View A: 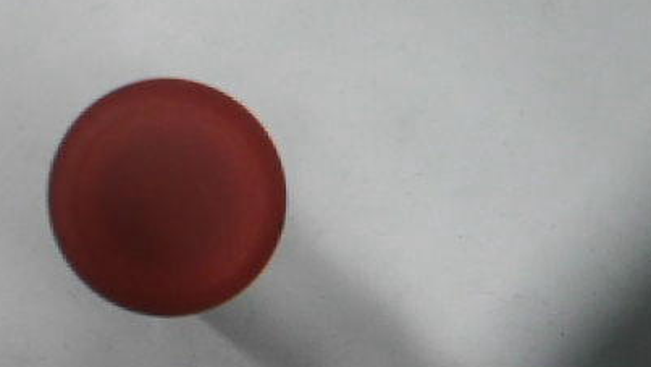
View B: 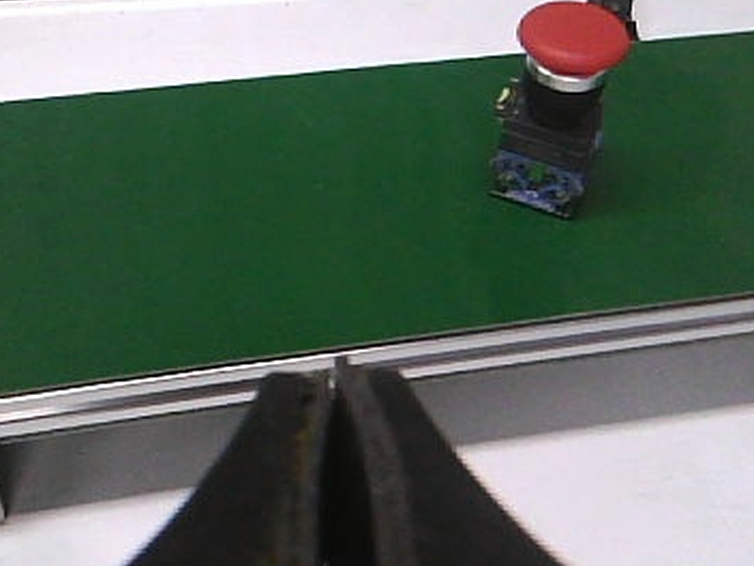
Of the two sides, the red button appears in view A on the left.
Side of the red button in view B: right.
